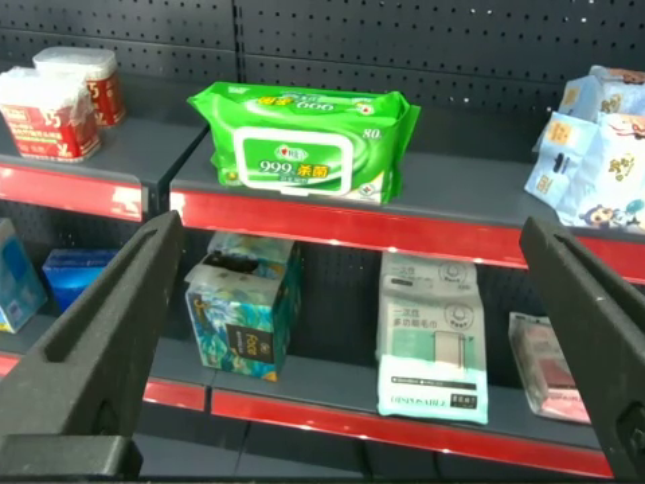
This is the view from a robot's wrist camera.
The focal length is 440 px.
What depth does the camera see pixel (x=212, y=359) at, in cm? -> approximately 71.0 cm
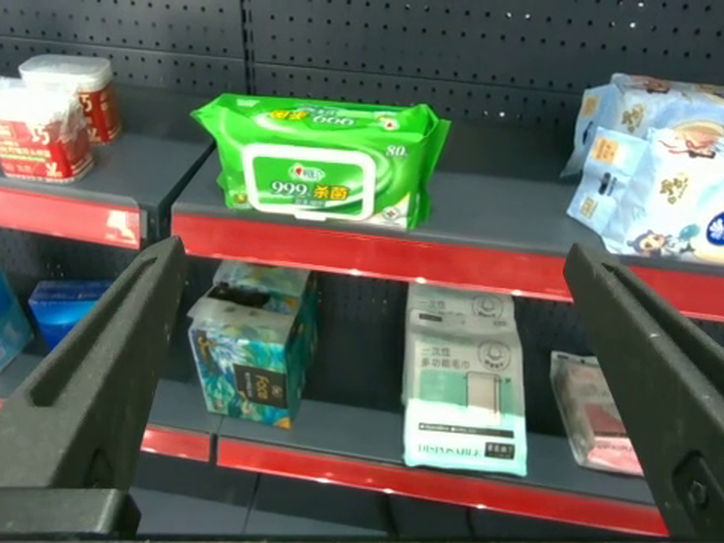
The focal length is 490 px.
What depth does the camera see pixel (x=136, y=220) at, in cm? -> approximately 46.2 cm
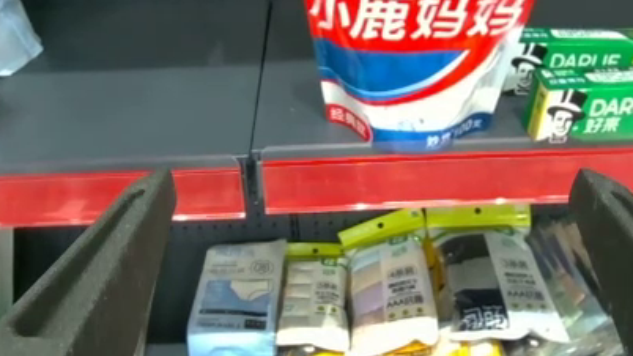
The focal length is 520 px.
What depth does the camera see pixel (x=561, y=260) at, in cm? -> approximately 76.6 cm
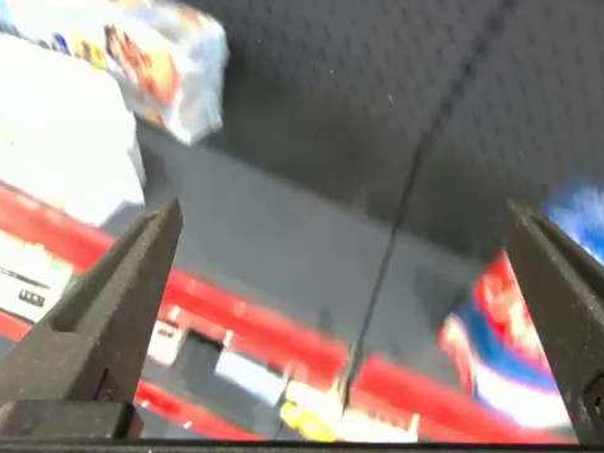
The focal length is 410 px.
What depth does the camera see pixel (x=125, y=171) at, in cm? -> approximately 33.1 cm
